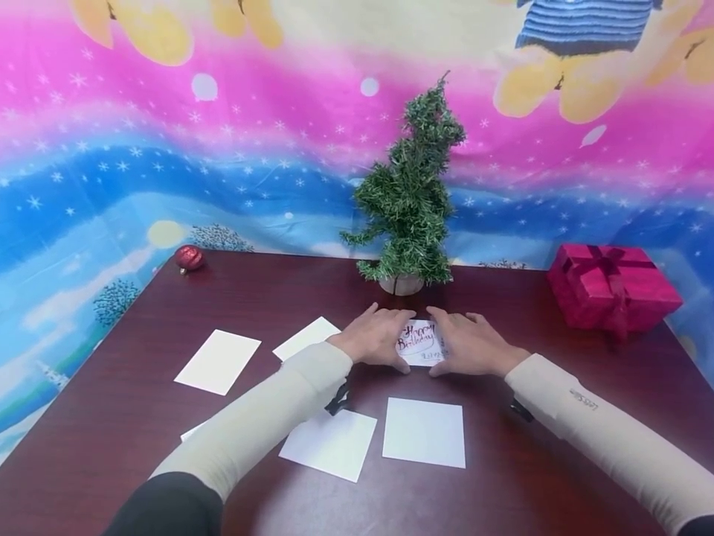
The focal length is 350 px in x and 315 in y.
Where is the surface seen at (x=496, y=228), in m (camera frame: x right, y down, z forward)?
(0.283, -0.089, 0.698)

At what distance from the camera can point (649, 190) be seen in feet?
1.89

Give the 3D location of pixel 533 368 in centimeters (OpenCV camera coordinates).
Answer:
(21.7, 13.8, 42.1)

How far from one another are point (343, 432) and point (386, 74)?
0.57m

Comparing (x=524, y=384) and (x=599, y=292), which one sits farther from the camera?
(x=599, y=292)

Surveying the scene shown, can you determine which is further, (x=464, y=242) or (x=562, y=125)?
(x=464, y=242)

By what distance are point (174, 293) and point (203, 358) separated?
20.3 cm

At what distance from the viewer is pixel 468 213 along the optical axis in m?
0.67

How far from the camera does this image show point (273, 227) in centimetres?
71.4

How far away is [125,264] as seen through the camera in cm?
66.2

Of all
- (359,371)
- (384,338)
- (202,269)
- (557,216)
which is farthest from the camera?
(202,269)

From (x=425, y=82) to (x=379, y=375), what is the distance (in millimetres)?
504

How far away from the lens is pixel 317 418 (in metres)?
0.50

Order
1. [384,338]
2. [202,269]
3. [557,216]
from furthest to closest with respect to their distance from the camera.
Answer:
[202,269] → [557,216] → [384,338]

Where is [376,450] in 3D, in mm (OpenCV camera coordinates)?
(27, 274, 472)

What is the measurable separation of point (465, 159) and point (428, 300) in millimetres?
296

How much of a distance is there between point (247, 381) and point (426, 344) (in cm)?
29.0

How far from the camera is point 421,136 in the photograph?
0.47m

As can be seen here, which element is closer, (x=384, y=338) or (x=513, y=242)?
(x=384, y=338)

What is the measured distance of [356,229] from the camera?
71.3 centimetres

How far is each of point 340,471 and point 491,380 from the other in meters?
0.27

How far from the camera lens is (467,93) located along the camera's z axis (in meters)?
0.52

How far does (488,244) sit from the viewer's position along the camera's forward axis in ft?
2.38
